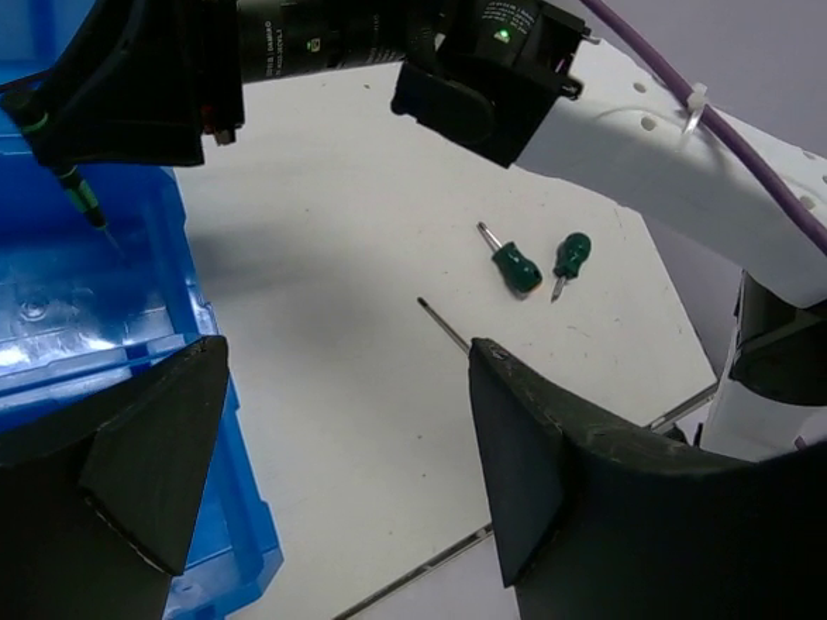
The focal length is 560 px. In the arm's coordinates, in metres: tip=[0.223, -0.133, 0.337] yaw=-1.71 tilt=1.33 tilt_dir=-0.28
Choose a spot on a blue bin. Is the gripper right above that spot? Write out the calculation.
Blue bin: pixel (40, 320)
Where the gripper would land: (156, 459)
Gap right in the picture ≈ -0.097 m
Gap up in the picture ≈ 0.093 m
Picture right, in the arm's axes = (cos(yaw), sin(yaw)) = (cos(-1.71), sin(-1.71)) = (-0.139, -0.990)
Picture up, in the arm's axes = (-sin(yaw), cos(yaw)) = (0.990, -0.139)
Move = gap right * picture right + gap up * picture up = -0.097 * (-0.139, -0.990) + 0.093 * (0.990, -0.139) = (0.106, 0.083) m
Goal = tip + move = (0.223, -0.133) + (0.106, 0.083) = (0.329, -0.050) m
Distance to move = sqrt(0.106^2 + 0.083^2) = 0.135 m
Lined up (within 0.02 m)? 0.135 >= 0.02, so no
